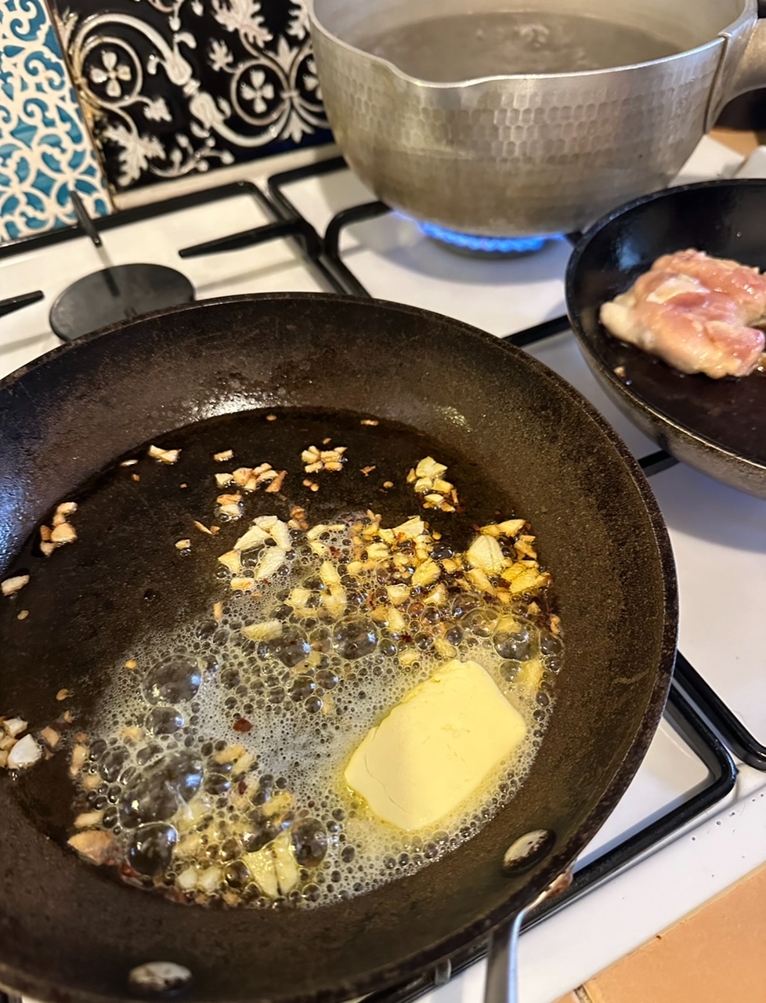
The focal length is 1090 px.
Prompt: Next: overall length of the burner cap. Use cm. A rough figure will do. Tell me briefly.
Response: End to end, the burner cap spans about 7 centimeters.

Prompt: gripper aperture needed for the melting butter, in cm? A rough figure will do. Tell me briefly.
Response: From the image, the width of the melting butter is estimated at 4 centimeters.

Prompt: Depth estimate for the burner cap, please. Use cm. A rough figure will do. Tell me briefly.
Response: The burner cap sits 54 centimeters from the camera.

